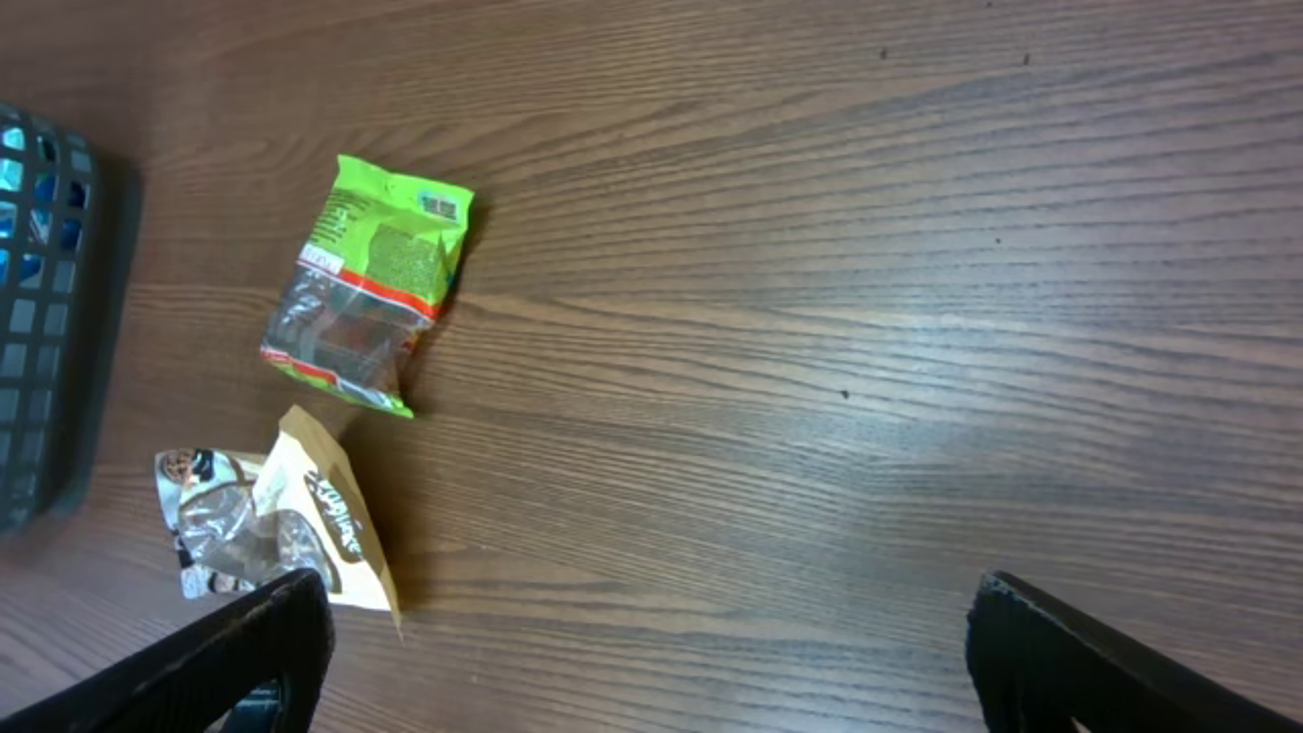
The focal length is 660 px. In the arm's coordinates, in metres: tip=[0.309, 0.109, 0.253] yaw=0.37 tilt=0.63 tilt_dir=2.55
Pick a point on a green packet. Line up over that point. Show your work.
Green packet: pixel (363, 296)
Spot straight below the gripper: (844, 467)
Error right in the image ≈ -0.303 m
Error up in the image ≈ 0.103 m
Image right, in the arm's axes = (cos(yaw), sin(yaw)) = (cos(0.37), sin(0.37)) = (0.932, 0.362)
Image up, in the arm's axes = (-sin(yaw), cos(yaw)) = (-0.362, 0.932)
Move = error right × image right + error up × image up = -0.303 × (0.932, 0.362) + 0.103 × (-0.362, 0.932) = (-0.320, -0.014) m
Goal = tip + move = (0.309, 0.109) + (-0.320, -0.014) = (-0.011, 0.095) m
Length of the move = √((-0.320)² + (-0.014)²) = 0.320 m
Lined up already (within 0.02 m)? 0.320 ≥ 0.02, so no
